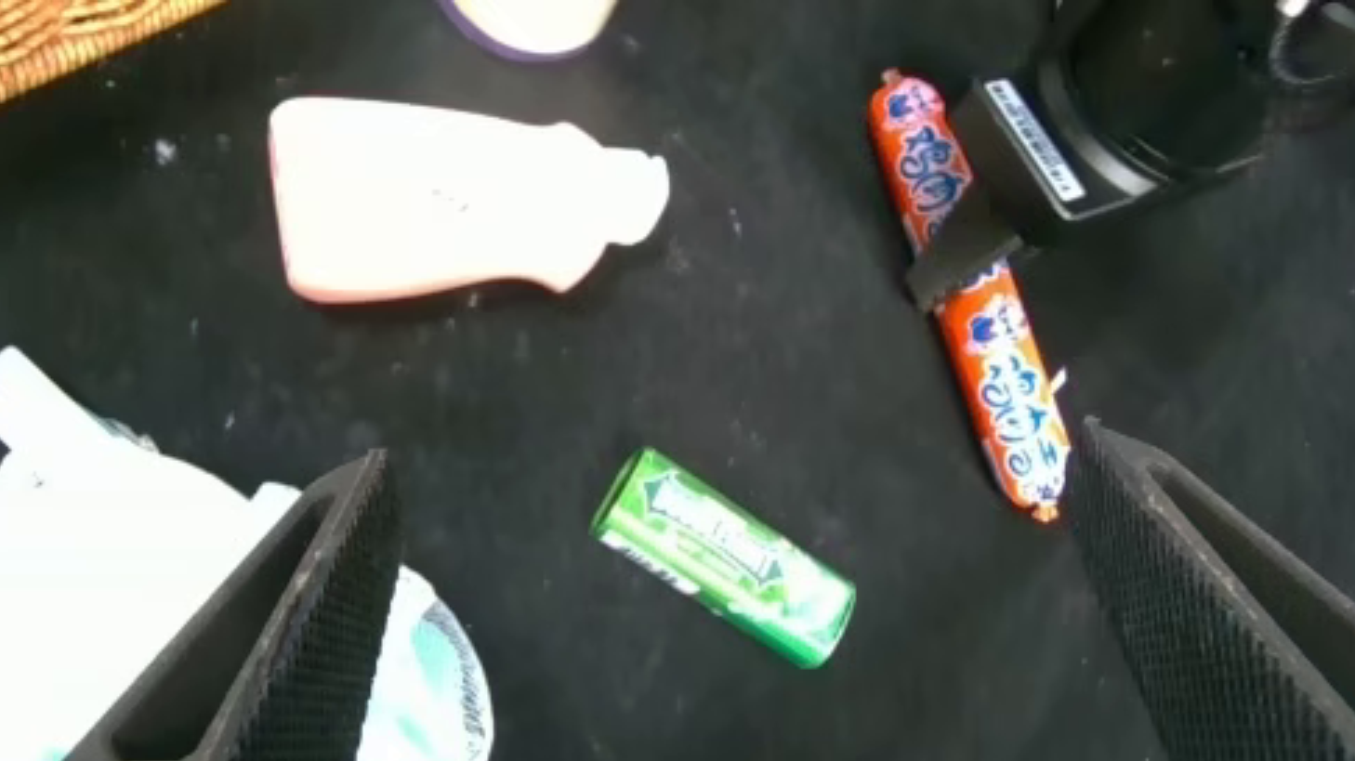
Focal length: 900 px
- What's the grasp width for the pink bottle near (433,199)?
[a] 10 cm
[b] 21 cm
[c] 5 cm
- [c] 5 cm
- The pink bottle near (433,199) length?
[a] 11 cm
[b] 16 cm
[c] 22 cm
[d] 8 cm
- [a] 11 cm
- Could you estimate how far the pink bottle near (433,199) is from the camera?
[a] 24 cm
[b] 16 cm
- [a] 24 cm
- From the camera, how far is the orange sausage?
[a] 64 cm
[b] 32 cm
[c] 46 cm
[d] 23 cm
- [b] 32 cm
